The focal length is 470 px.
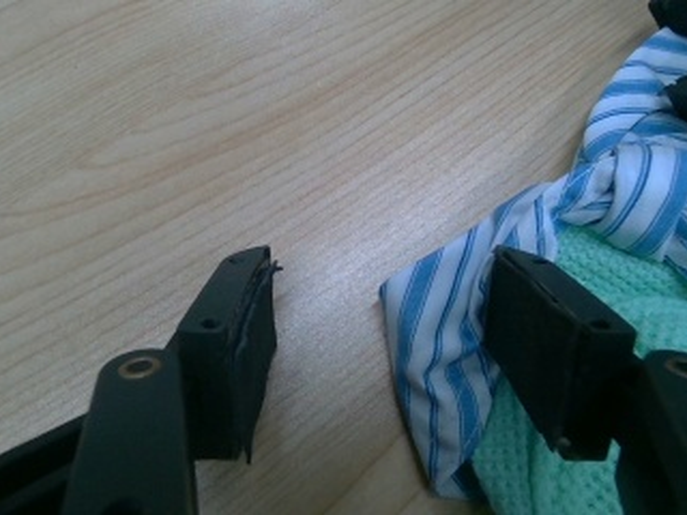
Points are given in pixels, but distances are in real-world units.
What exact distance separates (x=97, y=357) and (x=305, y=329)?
0.154ft

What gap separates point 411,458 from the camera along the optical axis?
101mm

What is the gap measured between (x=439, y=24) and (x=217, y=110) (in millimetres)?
73

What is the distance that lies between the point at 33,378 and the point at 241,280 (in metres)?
0.06

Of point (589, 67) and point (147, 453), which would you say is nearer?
point (147, 453)

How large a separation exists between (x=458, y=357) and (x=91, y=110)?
0.11 meters

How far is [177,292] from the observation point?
10.9 cm

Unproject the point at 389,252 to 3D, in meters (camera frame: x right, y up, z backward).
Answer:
(0.011, 0.001, -0.117)

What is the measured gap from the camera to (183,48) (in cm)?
13.2

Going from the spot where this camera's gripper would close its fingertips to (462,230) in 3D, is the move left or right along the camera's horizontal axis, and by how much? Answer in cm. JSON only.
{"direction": "right", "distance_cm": 2.3}

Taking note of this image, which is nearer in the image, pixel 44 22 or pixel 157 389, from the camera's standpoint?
pixel 157 389

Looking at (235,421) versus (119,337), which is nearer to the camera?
(235,421)

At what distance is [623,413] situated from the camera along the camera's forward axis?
6.7 centimetres

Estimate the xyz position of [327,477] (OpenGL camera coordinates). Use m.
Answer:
(-0.003, -0.047, -0.099)

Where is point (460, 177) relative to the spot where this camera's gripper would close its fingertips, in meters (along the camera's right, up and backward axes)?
(0.024, 0.029, -0.012)

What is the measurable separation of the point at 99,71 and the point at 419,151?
0.09 m

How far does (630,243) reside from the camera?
0.10 m

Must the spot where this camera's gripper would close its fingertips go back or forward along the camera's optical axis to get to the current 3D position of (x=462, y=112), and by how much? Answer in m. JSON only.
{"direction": "forward", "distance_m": 0.019}

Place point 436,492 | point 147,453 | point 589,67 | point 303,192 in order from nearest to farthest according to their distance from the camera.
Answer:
point 147,453 < point 436,492 < point 303,192 < point 589,67

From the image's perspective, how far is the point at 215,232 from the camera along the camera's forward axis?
11.5 cm

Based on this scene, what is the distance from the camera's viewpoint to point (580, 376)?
6.7 cm

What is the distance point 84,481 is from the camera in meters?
0.05

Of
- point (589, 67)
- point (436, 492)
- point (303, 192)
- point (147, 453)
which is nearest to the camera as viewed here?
point (147, 453)

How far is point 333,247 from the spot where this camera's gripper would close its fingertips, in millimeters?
14

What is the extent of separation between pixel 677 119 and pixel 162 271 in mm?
138

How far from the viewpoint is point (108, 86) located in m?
0.13

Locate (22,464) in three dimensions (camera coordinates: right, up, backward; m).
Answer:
(-0.042, -0.027, -0.059)
